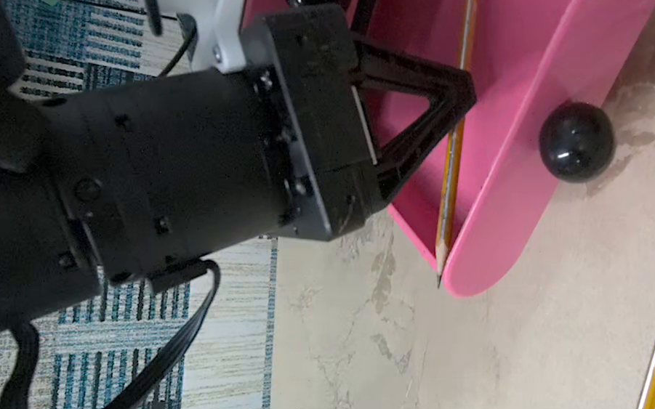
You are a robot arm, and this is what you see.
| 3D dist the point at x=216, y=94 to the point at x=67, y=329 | 0.671m |
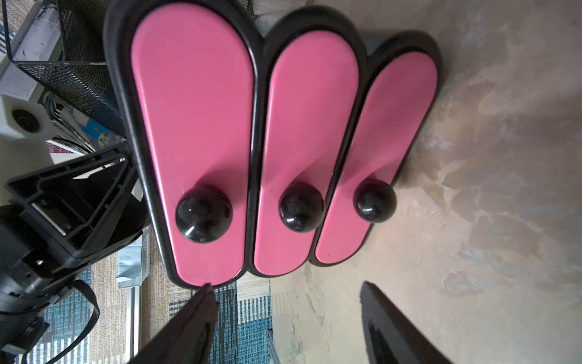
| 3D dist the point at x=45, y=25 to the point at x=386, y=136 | 0.469m |
